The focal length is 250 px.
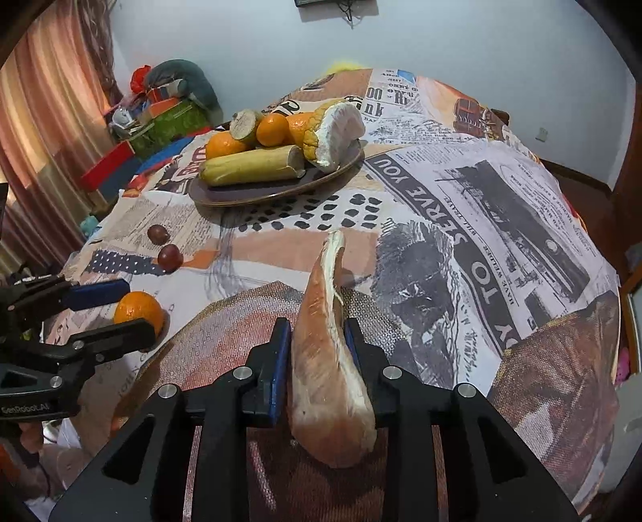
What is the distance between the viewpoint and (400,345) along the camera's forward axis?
0.110 m

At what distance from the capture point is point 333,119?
0.651ft

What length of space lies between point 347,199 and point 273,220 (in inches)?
2.48

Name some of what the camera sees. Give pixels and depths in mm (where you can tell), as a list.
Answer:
- loose orange (139, 307): 128 mm
- pink pomelo wedge (327, 361): 79 mm
- dark plate (249, 197)

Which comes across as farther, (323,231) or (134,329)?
(323,231)

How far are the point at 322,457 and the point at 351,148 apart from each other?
0.254 m

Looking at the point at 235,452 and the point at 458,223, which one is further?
the point at 458,223

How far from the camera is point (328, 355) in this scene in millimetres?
81

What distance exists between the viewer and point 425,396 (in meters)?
0.066

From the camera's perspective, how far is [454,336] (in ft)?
0.356

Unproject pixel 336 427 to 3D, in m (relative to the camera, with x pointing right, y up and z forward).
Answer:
(0.007, -0.049, 0.064)

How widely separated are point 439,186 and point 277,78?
4.866 feet

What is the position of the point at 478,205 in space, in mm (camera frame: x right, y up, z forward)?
(139, 52, 172)

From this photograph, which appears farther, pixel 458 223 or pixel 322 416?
pixel 458 223

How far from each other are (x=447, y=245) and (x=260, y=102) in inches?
64.28

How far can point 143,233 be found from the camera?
0.234 metres

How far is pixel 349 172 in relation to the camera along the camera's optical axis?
0.710 feet

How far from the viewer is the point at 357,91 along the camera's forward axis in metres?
0.406
